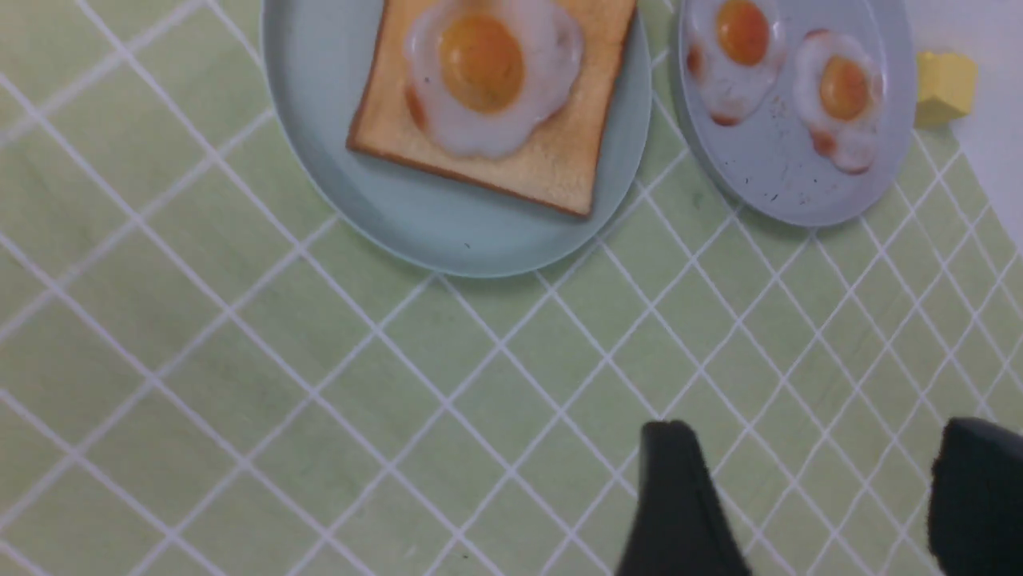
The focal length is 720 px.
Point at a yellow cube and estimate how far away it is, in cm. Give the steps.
Pixel: (945, 85)
Opposite edges: (945, 125), (947, 52)
Span in pixels = sqrt((947 - 945)^2 + (125 - 52)^2) = 73 px
Actual span: about 4.7 cm
Depth = focal length * actual span / span in pixels = 720 * 4.7 / 73 = 46.4 cm
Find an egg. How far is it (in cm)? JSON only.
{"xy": [487, 73], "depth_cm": 31.0}
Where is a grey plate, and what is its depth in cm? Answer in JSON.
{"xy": [783, 175], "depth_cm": 44.9}
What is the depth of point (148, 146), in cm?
29.7
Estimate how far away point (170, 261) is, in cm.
30.1
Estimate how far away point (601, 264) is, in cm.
39.3
